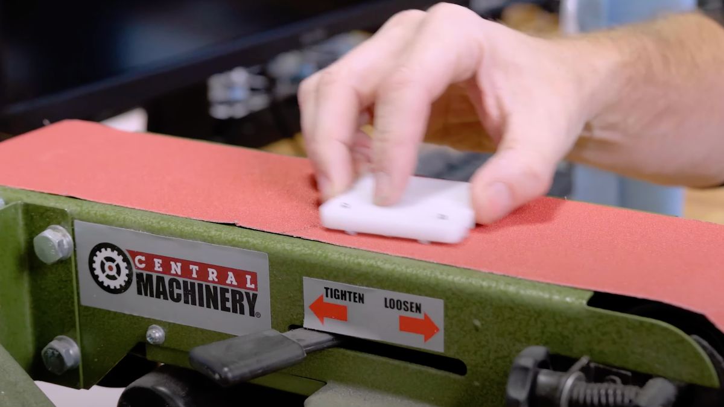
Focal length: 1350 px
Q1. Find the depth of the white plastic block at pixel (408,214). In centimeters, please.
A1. 62.0 cm

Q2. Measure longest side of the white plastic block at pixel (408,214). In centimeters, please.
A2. 7.1 cm

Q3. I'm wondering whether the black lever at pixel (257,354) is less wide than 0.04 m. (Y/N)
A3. Y

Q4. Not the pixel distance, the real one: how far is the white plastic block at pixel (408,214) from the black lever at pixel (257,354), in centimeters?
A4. 10.4 cm

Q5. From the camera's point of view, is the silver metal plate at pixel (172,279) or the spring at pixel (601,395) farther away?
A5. The silver metal plate

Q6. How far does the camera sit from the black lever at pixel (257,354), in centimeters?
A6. 56.3 cm

